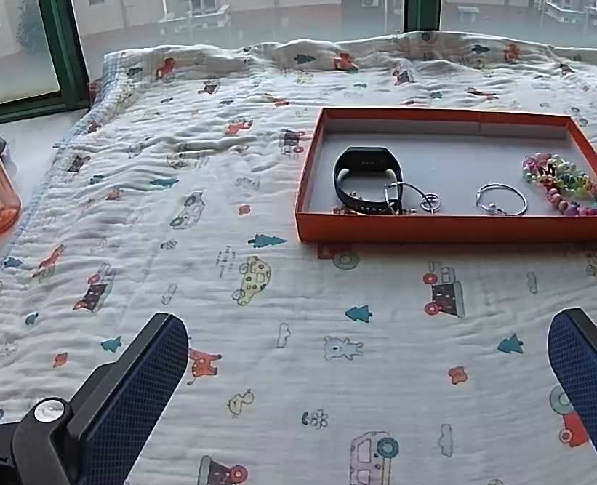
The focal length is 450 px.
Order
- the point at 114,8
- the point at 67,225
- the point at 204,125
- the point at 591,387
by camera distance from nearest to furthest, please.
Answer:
the point at 591,387 → the point at 67,225 → the point at 204,125 → the point at 114,8

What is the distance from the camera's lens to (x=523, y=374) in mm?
259

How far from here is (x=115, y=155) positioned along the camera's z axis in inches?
20.36

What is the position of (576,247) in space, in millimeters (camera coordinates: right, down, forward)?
(238, 11, 334)

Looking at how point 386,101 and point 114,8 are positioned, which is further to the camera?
point 114,8

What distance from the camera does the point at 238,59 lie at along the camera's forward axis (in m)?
0.631

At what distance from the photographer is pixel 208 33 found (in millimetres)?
662

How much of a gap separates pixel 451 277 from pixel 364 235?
0.080m

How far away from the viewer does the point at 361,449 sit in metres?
0.242

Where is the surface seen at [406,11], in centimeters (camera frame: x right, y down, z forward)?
(16.1, -35.7, 61.4)

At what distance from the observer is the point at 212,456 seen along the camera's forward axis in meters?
0.248

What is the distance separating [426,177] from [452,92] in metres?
0.204

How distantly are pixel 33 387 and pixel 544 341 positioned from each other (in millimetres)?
377

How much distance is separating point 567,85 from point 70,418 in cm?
70.3

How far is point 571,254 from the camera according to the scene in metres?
0.329

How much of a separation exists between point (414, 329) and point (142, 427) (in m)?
0.243

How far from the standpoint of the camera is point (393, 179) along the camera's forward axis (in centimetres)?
43.0

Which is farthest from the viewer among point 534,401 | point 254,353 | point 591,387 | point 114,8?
point 114,8

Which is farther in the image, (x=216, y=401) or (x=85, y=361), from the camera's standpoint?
(x=85, y=361)

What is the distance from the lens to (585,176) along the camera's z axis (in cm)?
38.1

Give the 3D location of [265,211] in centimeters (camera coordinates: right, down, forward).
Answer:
(-3.1, -2.8, 41.7)

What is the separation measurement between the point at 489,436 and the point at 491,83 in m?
0.506

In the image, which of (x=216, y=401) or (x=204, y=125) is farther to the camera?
(x=204, y=125)
